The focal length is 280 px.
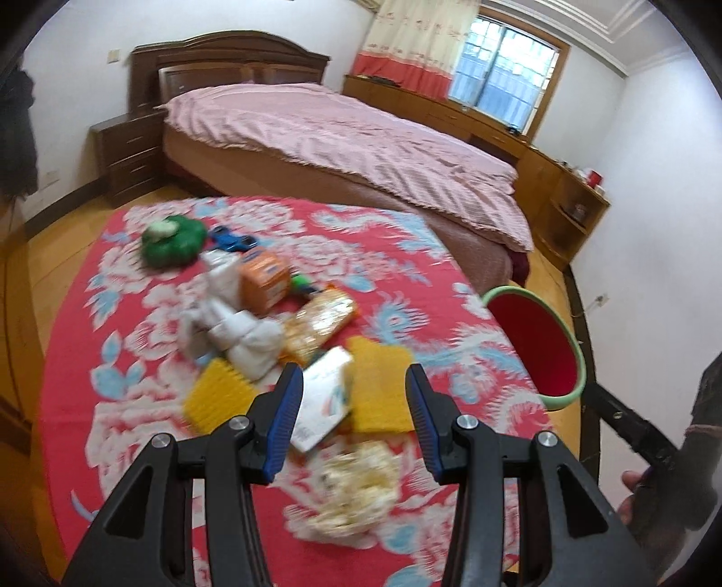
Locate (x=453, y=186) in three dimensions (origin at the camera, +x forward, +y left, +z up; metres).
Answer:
(0.819, -0.311, 0.368)

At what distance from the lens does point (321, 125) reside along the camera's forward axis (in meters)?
1.20

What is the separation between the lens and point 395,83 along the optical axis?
250.5 cm

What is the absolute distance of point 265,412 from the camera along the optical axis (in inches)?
3.42

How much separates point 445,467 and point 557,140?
3619mm

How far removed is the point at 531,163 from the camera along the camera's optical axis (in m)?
2.20

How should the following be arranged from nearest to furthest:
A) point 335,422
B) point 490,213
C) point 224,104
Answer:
point 335,422 → point 490,213 → point 224,104

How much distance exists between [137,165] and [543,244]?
3.16 meters

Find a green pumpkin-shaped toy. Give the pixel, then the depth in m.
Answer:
(172,242), 0.267 m

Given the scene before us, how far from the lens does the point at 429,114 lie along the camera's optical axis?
2.52 meters

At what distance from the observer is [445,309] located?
1.137ft

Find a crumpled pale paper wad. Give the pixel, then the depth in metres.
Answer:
(357, 483), 0.154 metres

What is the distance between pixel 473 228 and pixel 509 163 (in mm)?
2403

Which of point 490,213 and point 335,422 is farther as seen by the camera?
point 490,213

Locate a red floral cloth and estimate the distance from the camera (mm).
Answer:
(136, 316), 219 mm

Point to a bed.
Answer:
(343, 136)

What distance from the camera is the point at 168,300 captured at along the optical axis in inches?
9.68

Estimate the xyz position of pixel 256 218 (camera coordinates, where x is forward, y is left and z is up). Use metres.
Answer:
(0.383, 0.152, 0.120)

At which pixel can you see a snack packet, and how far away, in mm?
(323, 323), 257 mm

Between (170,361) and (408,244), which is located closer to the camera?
(170,361)

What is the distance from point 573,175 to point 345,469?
2.83 meters

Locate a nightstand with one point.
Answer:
(127, 158)

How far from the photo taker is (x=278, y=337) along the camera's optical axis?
0.22m
